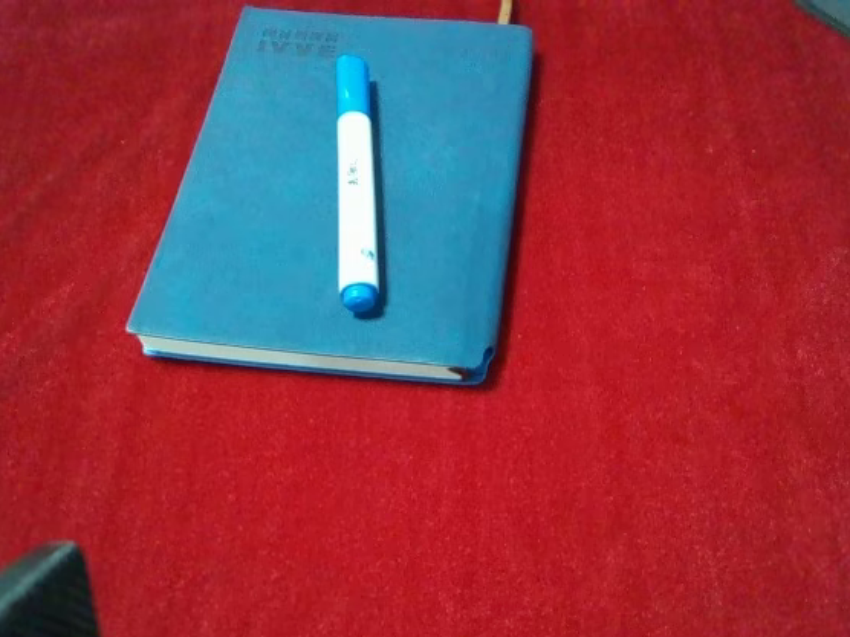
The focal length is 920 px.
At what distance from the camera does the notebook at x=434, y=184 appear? It's 0.421 m away.
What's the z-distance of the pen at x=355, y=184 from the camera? About 0.405 m from the camera.
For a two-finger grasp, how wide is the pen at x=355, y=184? I'd estimate 0.017 m.
